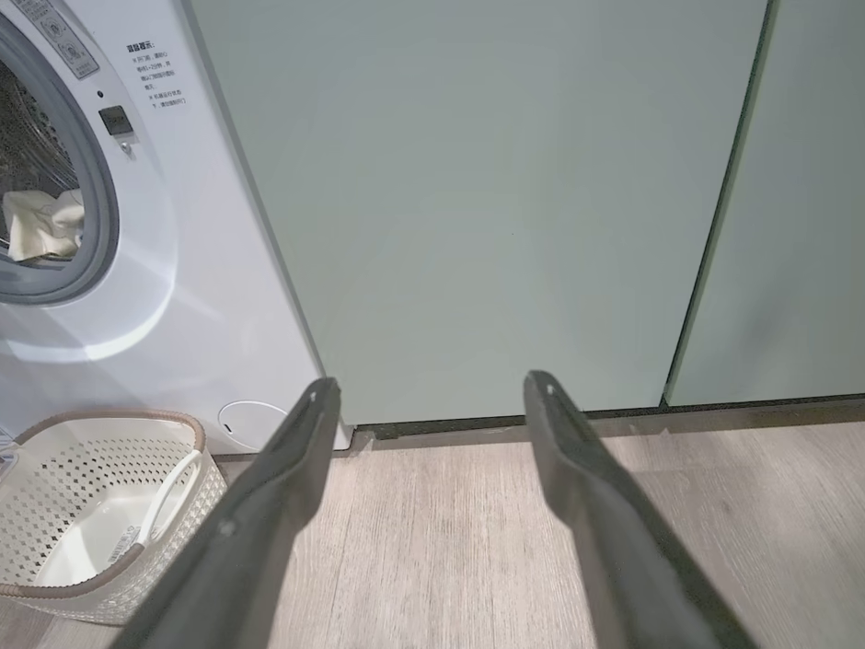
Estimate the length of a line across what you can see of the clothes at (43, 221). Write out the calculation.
True size ≈ 8.4 cm
Edges: (41, 190), (47, 255)
Apparent size = sqrt((47 - 41)^2 + (255 - 190)^2) = 65 px
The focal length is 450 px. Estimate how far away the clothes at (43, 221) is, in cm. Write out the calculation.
Distance from the camera = focal length * true size / apparent size = 450 * 8.4 / 65 = 58.2 cm
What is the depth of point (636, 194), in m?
0.399
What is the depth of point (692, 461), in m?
0.610
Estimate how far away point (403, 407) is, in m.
0.583
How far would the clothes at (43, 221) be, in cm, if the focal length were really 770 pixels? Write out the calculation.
Distance from the camera = focal length * true size / apparent size = 770 * 8.4 / 65 = 99.5 cm
